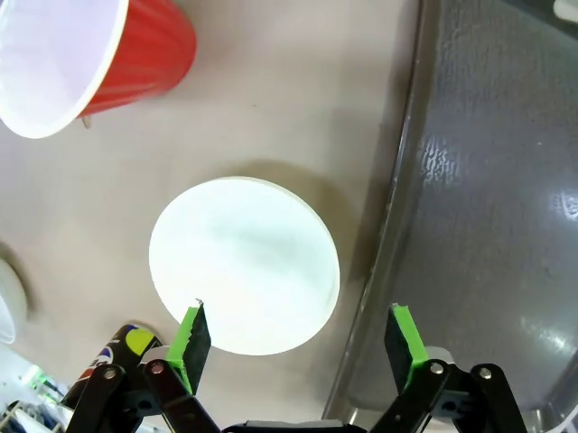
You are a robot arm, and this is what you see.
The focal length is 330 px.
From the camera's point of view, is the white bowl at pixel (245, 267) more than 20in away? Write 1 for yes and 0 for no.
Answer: 0
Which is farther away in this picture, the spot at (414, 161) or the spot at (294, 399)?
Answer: the spot at (294, 399)
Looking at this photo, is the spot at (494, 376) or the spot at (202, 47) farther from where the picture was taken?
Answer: the spot at (202, 47)
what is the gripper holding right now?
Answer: nothing, it's open
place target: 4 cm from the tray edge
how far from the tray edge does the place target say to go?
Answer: it says 4 cm from the tray edge.
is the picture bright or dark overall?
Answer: bright, a bit washed out
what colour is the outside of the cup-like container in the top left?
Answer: red
